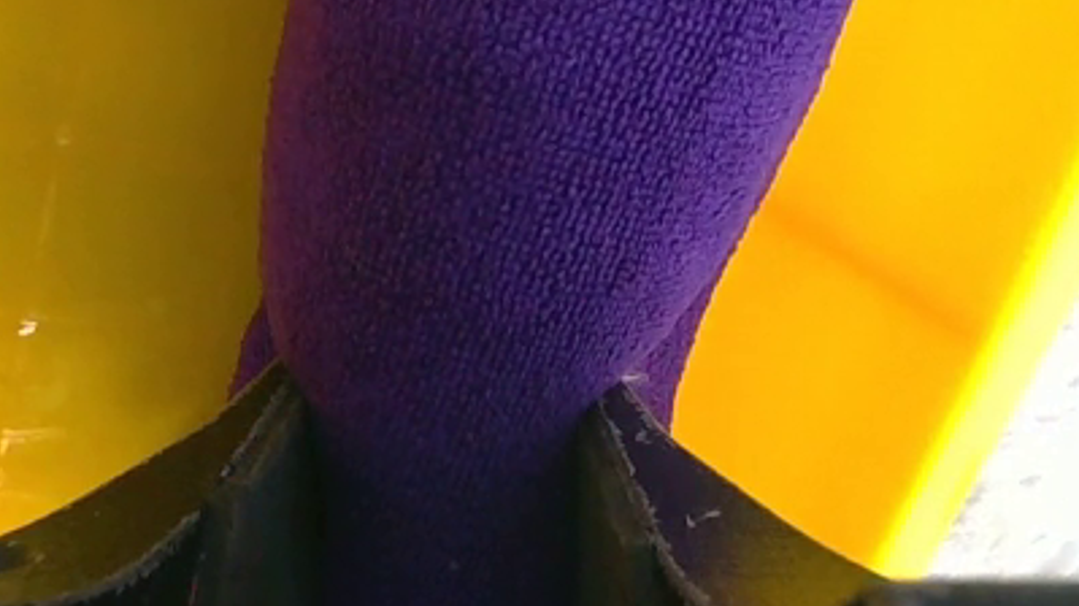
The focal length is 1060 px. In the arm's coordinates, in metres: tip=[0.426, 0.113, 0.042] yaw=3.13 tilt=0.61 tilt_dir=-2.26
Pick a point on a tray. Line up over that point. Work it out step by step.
Tray: pixel (1056, 50)
Spot straight below the gripper: (454, 370)
Offset right in the picture ~ 0.073 m
Offset up in the picture ~ 0.046 m
Picture right, in the arm's axes = (cos(yaw), sin(yaw)) = (cos(3.13), sin(3.13)) = (-1.000, 0.012)
Picture up, in the arm's axes = (-sin(yaw), cos(yaw)) = (-0.012, -1.000)
Move = offset right * picture right + offset up * picture up = 0.073 * (-1.000, 0.012) + 0.046 * (-0.012, -1.000) = (-0.074, -0.045) m
Goal = tip + move = (0.426, 0.113) + (-0.074, -0.045) = (0.352, 0.068) m
Distance to move = sqrt((-0.074)**2 + (-0.045)**2) = 0.087 m
Lined up before moving (within 0.02 m)? 0.087 >= 0.02, so no
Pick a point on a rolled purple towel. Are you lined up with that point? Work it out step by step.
Rolled purple towel: pixel (555, 104)
Spot straight below the gripper: (454, 370)
Offset right in the picture ~ -0.003 m
Offset up in the picture ~ 0.049 m
Picture right, in the arm's axes = (cos(yaw), sin(yaw)) = (cos(3.13), sin(3.13)) = (-1.000, 0.012)
Picture up, in the arm's axes = (-sin(yaw), cos(yaw)) = (-0.012, -1.000)
Move = offset right * picture right + offset up * picture up = -0.003 * (-1.000, 0.012) + 0.049 * (-0.012, -1.000) = (0.002, -0.049) m
Goal = tip + move = (0.426, 0.113) + (0.002, -0.049) = (0.428, 0.064) m
Distance to move = sqrt(0.002**2 + (-0.049)**2) = 0.049 m
Lined up (within 0.02 m)? 0.049 >= 0.02, so no
